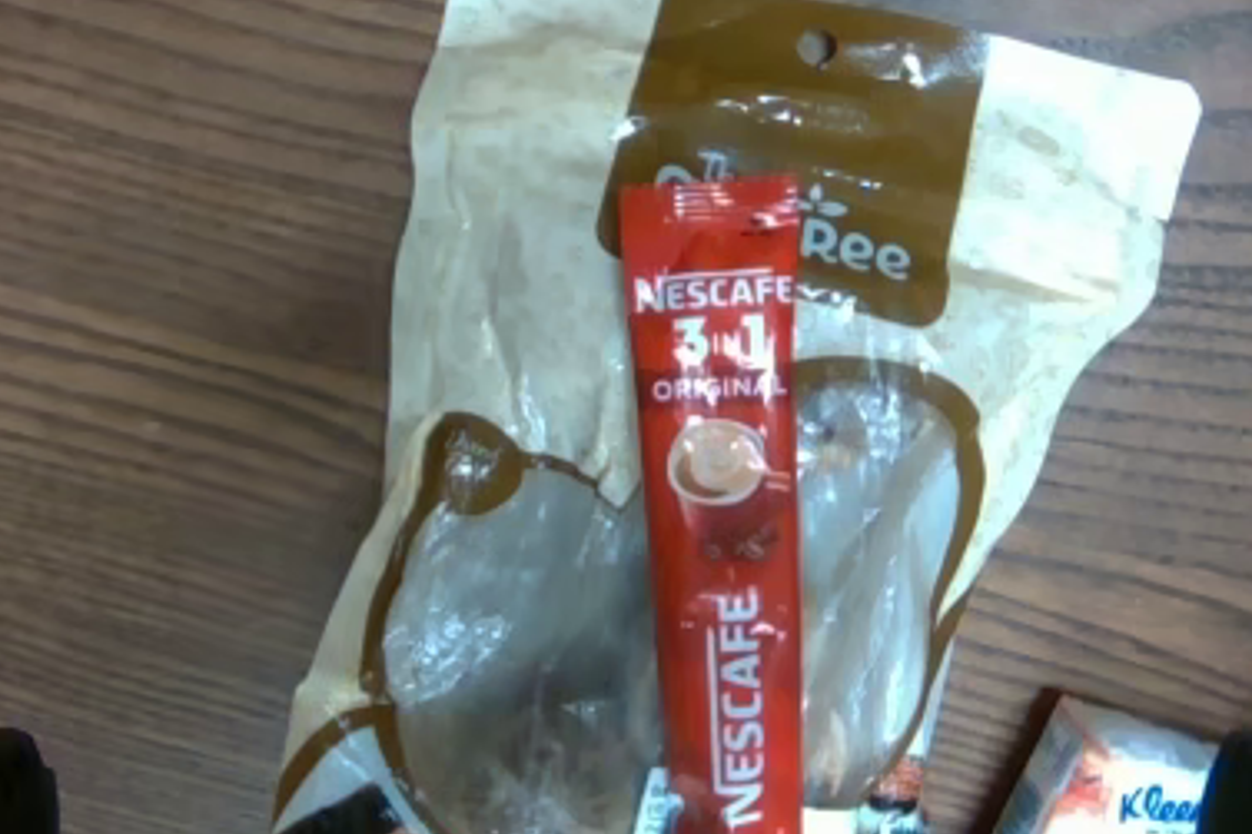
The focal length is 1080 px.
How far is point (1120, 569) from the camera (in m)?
0.242
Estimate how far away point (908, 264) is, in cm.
21.2
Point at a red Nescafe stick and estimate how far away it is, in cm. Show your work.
Location: (705, 230)
Edge pixels: (652, 566), (795, 564)
Size in the image = sqrt((795 - 652)^2 + (566 - 564)^2) = 143 px
Physical size: about 2.7 cm
Distance = focal length * physical size / size in the image = 1080 * 2.7 / 143 = 20.4 cm
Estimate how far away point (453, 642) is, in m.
0.228
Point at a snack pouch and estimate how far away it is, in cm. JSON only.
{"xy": [978, 154], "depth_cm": 21.7}
